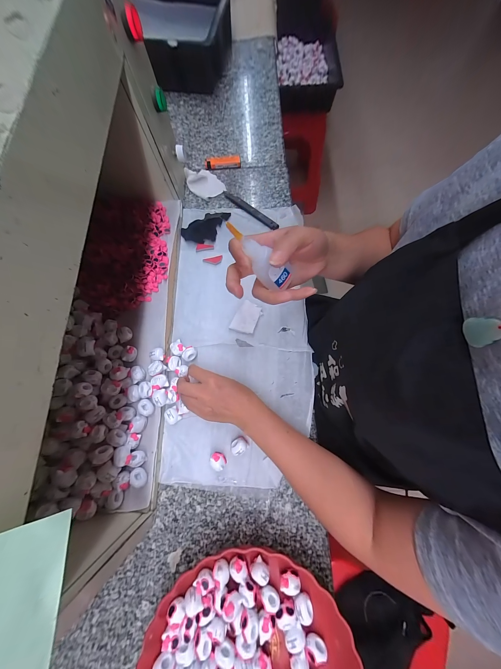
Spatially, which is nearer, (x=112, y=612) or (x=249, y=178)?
(x=112, y=612)

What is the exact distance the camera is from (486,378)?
151mm

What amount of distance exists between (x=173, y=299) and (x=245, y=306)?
0.134m

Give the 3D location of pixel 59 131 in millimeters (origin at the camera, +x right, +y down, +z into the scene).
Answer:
(-282, -300, 323)

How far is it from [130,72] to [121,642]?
740 mm

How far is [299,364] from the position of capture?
37.1 cm

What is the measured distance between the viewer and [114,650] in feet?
0.932

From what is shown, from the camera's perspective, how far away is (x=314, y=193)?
129.8 centimetres

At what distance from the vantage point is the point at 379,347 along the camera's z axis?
0.214m

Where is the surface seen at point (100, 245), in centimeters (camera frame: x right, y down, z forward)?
(-27.8, -16.4, 40.3)

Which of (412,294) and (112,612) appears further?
(112,612)

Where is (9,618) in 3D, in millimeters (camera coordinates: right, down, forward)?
(-126, 148, 114)

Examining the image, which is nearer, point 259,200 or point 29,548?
point 29,548

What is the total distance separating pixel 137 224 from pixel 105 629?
62.3 centimetres

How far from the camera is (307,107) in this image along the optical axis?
2.983 ft

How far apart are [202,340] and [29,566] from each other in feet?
0.955

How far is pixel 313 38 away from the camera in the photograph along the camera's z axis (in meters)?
1.104

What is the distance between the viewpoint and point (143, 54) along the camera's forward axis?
0.302 meters

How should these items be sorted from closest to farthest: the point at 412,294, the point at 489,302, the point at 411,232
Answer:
the point at 489,302
the point at 412,294
the point at 411,232

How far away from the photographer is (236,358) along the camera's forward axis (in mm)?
374

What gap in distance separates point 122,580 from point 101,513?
0.343 feet

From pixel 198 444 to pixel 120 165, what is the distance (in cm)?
48.8

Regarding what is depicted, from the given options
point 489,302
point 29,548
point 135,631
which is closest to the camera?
point 29,548
